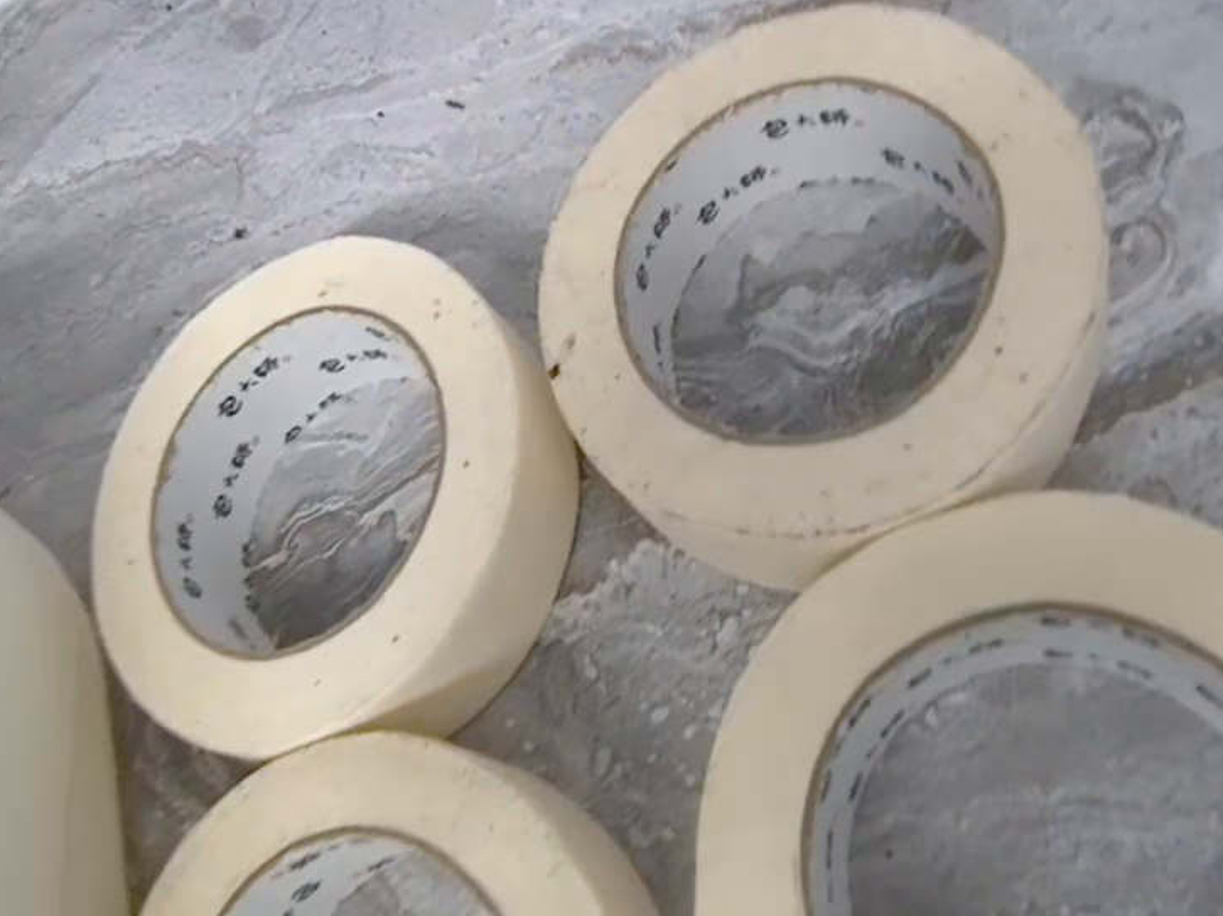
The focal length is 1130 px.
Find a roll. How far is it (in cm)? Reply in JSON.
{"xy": [847, 96], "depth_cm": 25.4}
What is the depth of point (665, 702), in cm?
24.7
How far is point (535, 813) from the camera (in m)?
0.211
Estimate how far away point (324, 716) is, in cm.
23.6
